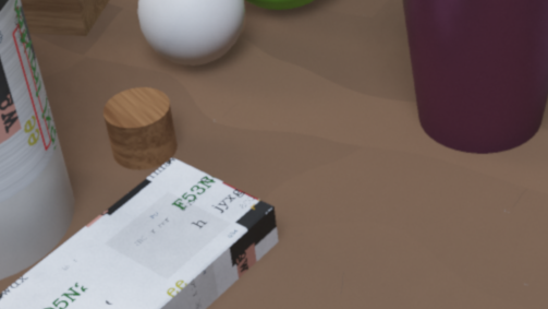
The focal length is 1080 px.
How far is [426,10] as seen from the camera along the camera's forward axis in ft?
1.522

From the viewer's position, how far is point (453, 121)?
0.499 meters

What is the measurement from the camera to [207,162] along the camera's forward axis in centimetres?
52.0

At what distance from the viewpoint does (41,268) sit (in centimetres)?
44.0

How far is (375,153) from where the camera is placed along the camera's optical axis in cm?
51.5

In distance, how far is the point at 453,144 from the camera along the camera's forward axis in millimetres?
509

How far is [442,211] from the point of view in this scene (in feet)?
1.574

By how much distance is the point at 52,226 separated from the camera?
478mm

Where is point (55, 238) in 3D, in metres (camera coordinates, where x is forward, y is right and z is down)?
(0.481, -0.099, 0.038)

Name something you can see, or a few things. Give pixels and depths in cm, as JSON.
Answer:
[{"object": "ball", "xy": [191, 11], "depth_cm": 54.6}, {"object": "cylinder", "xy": [141, 128], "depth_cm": 50.4}, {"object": "cup", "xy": [486, 20], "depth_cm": 45.2}]
